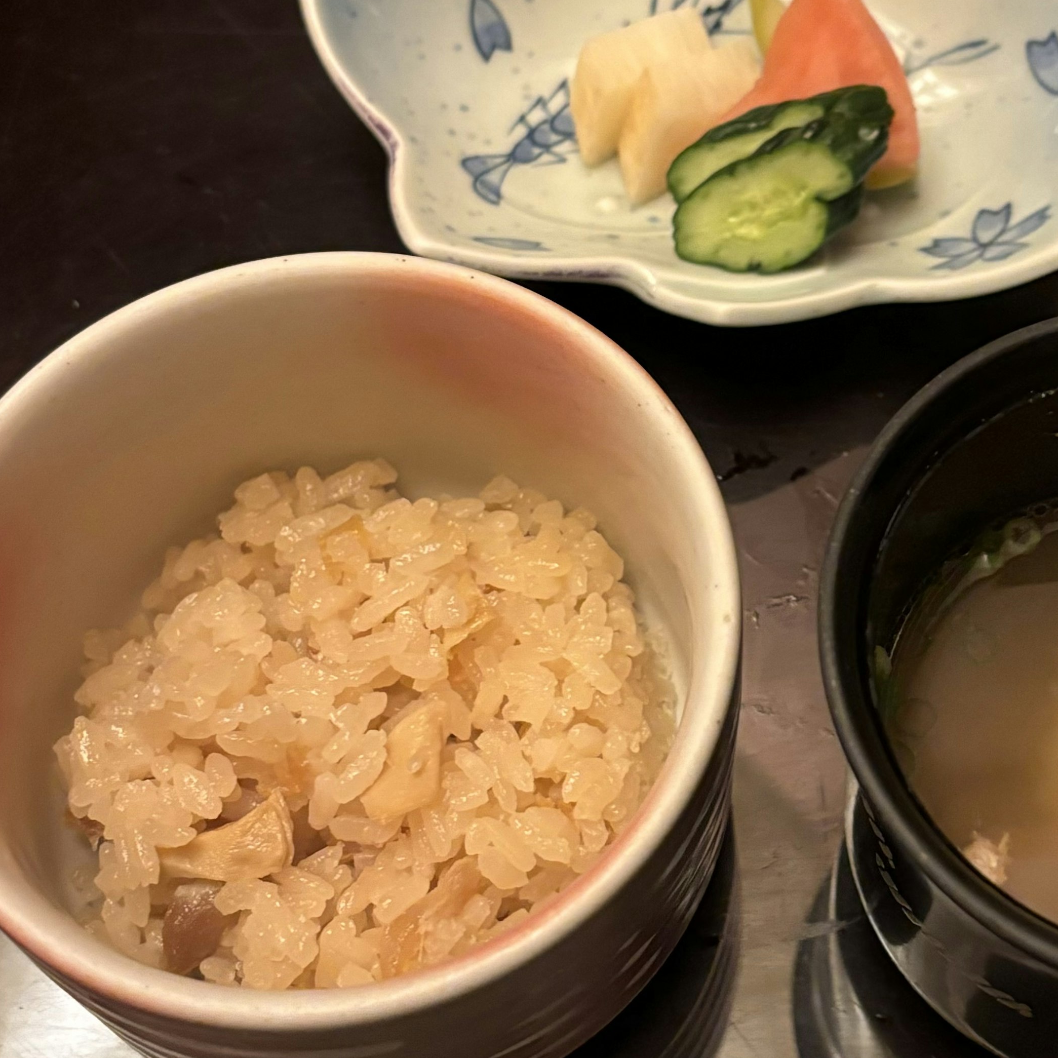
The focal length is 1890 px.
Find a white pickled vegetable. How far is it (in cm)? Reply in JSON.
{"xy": [678, 112], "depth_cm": 33.6}
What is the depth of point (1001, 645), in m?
0.244
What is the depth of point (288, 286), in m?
0.237
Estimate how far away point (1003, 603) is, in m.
0.246
